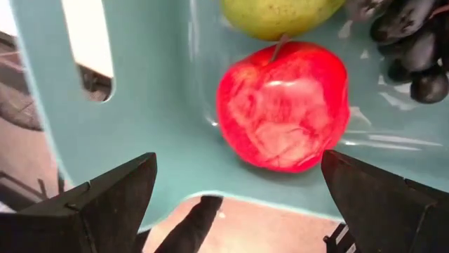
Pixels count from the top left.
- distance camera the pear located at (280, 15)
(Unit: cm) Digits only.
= 10.7
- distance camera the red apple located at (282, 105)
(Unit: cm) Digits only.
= 12.0
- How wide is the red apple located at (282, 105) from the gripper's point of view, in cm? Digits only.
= 7.6
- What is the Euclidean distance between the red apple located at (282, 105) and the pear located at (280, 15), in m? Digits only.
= 0.044
